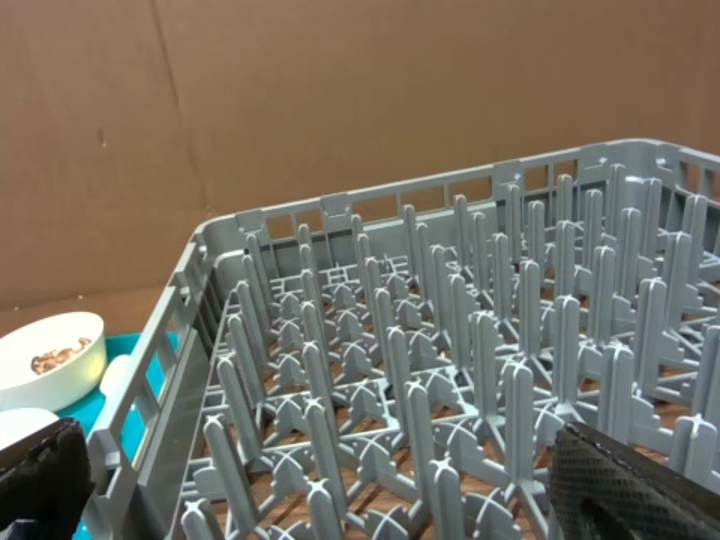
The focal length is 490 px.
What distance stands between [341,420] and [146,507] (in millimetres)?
144

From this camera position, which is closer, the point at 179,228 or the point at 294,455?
the point at 294,455

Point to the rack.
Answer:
(473, 392)

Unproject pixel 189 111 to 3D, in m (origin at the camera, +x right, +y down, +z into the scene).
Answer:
(-0.197, -0.183, 0.545)

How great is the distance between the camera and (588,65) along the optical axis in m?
0.56

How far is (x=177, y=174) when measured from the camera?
0.58 m

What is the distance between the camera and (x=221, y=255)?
0.53m

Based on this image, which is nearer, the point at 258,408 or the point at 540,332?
the point at 258,408

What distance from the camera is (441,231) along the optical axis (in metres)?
0.54

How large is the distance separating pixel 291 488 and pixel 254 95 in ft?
1.37

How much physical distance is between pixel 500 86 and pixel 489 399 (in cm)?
38.0

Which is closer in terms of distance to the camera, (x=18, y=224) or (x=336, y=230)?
(x=336, y=230)

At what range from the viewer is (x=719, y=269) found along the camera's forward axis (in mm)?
446

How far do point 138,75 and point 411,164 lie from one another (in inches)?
12.95

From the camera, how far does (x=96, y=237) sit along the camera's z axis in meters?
0.61

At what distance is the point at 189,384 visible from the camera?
35.7 centimetres

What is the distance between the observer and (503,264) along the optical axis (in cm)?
40.4

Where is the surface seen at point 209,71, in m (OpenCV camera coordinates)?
(-0.168, -0.221, 0.527)
